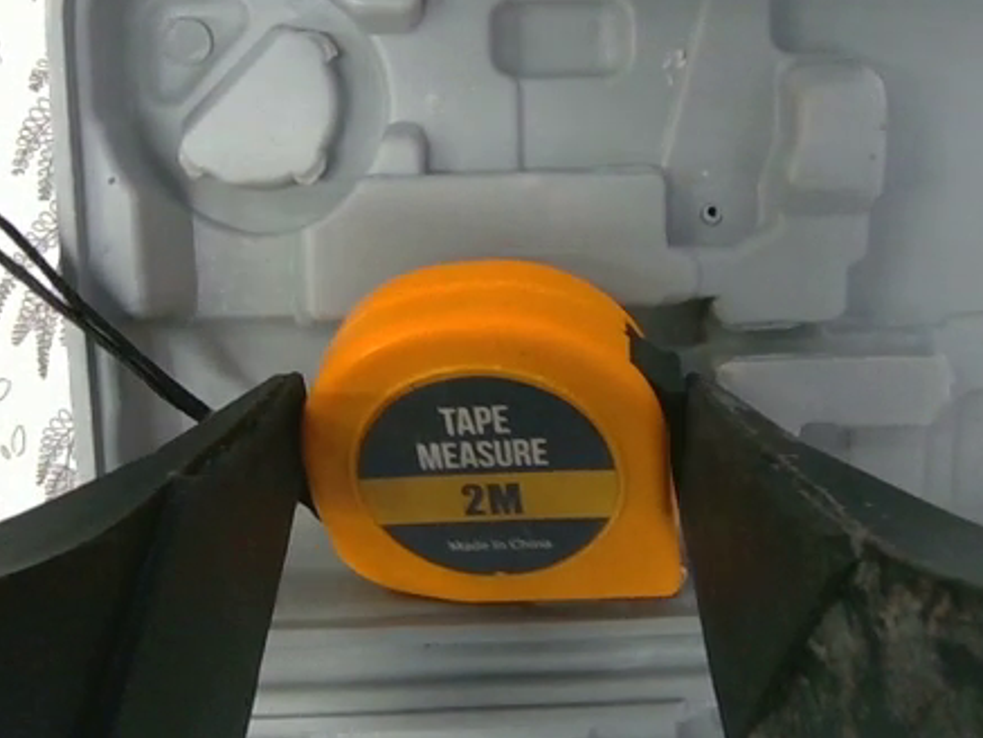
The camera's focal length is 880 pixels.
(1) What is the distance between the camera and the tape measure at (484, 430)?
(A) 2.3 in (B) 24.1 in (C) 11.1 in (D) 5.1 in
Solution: D
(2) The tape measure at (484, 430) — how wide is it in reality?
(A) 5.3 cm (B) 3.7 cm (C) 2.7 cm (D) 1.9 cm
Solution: A
